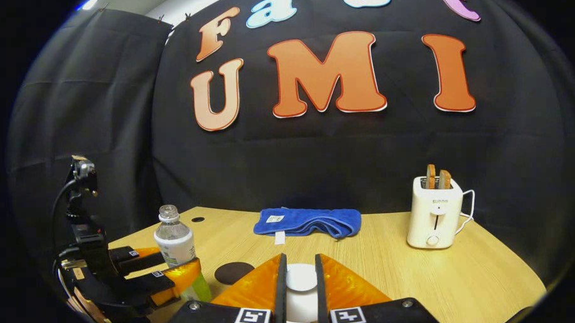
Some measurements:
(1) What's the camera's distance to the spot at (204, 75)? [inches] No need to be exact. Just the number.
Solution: 28
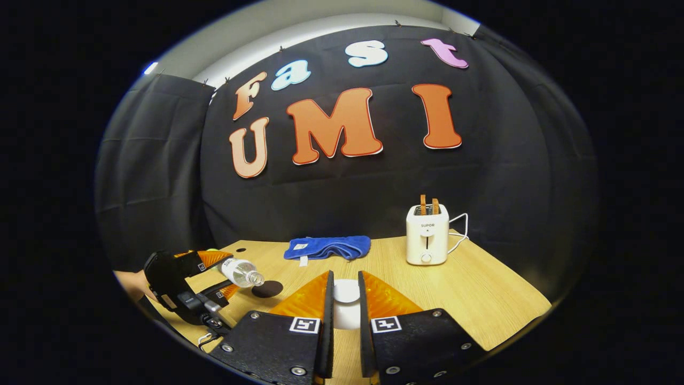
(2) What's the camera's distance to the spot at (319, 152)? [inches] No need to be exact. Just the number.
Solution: 23
